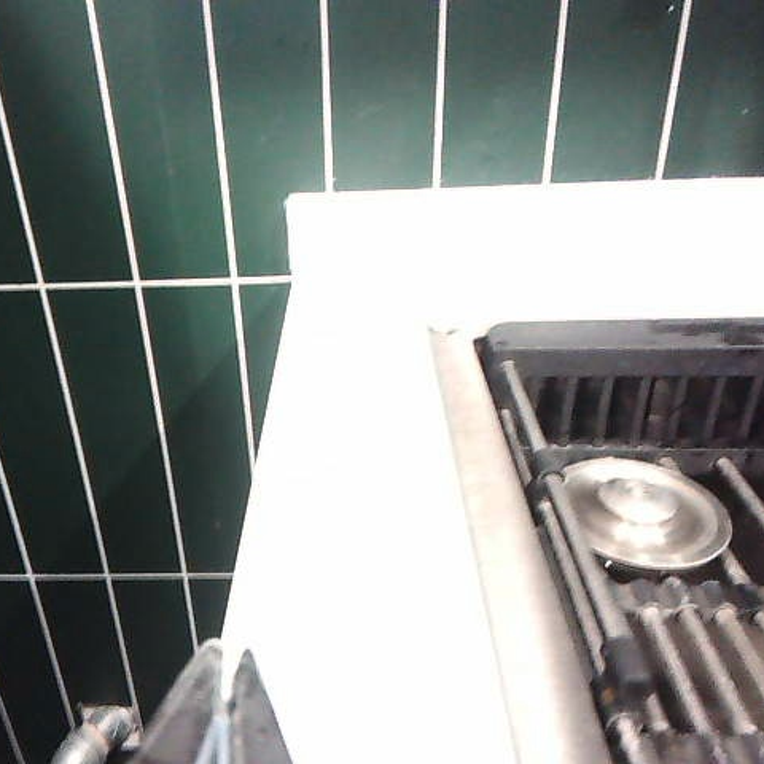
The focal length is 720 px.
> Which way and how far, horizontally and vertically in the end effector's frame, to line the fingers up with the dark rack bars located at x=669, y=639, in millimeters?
right by 167 / down by 168
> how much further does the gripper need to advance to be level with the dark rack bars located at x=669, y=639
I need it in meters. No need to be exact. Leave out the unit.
0.16
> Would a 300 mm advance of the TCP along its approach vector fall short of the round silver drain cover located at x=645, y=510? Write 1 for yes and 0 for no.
0
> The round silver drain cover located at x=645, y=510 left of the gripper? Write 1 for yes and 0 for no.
0
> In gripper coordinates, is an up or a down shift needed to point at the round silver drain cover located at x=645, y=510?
down
